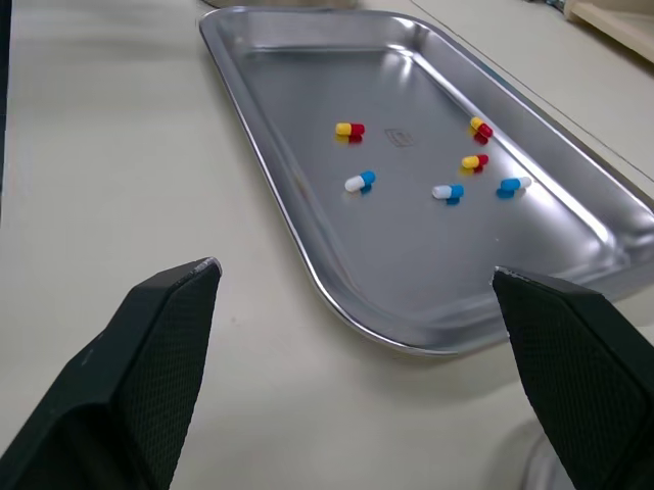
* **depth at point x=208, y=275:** 10 centimeters
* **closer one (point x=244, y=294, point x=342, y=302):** point x=342, y=302
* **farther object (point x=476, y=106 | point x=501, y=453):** point x=476, y=106
